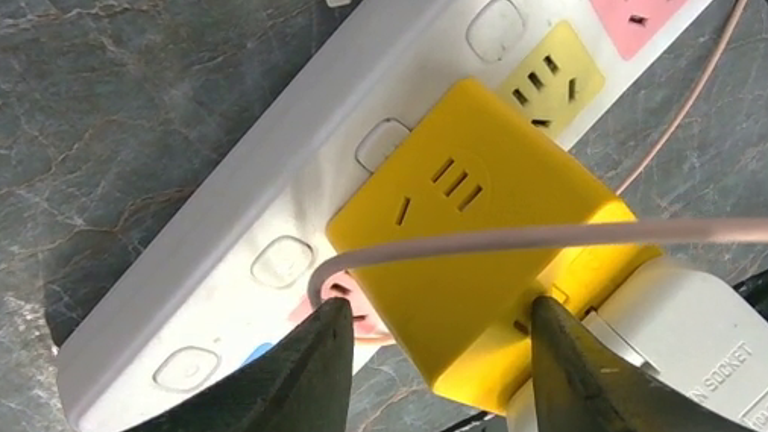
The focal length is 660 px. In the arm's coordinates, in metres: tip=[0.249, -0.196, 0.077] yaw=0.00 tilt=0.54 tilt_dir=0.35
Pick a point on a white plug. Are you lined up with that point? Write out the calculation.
White plug: pixel (674, 322)
Spot straight below the gripper: (437, 308)
Offset right in the image ≈ 0.046 m
Offset up in the image ≈ -0.002 m
Image right, in the arm's axes = (cos(yaw), sin(yaw)) = (cos(0.00), sin(0.00)) = (1.000, 0.000)
Image up, in the arm's axes = (-sin(yaw), cos(yaw)) = (0.000, 1.000)
Move = offset right × image right + offset up × image up = 0.046 × (1.000, 0.000) + (-0.002) × (0.000, 1.000) = (0.046, -0.002) m
New position = tip + move = (0.249, -0.196) + (0.046, -0.002) = (0.295, -0.198) m
Length of the move = √(0.046² + (-0.002)²) = 0.046 m
Lined up (within 0.02 m)? 0.046 ≥ 0.02, so no
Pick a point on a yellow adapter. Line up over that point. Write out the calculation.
Yellow adapter: pixel (477, 172)
Spot straight below the gripper: (437, 308)
Offset right in the image ≈ 0.023 m
Offset up in the image ≈ 0.018 m
Image right, in the arm's axes = (cos(yaw), sin(yaw)) = (cos(0.00), sin(0.00)) = (1.000, 0.000)
Image up, in the arm's axes = (-sin(yaw), cos(yaw)) = (0.000, 1.000)
Move = offset right × image right + offset up × image up = 0.023 × (1.000, 0.000) + 0.018 × (0.000, 1.000) = (0.023, 0.018) m
New position = tip + move = (0.249, -0.196) + (0.023, 0.018) = (0.272, -0.178) m
Length of the move = √(0.023² + 0.018²) = 0.029 m
Lined up before moving (within 0.02 m)? 0.029 ≥ 0.02, so no
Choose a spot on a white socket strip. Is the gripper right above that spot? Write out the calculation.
White socket strip: pixel (201, 303)
Spot straight below the gripper: (437, 308)
Offset right in the image ≈ -0.046 m
Offset up in the image ≈ -0.015 m
Image right, in the arm's axes = (cos(yaw), sin(yaw)) = (cos(0.00), sin(0.00)) = (1.000, 0.000)
Image up, in the arm's axes = (-sin(yaw), cos(yaw)) = (0.000, 1.000)
Move = offset right × image right + offset up × image up = -0.046 × (1.000, 0.000) + (-0.015) × (0.000, 1.000) = (-0.046, -0.015) m
New position = tip + move = (0.249, -0.196) + (-0.046, -0.015) = (0.203, -0.211) m
Length of the move = √((-0.046)² + (-0.015)²) = 0.048 m
Lined up (within 0.02 m)? 0.048 ≥ 0.02, so no
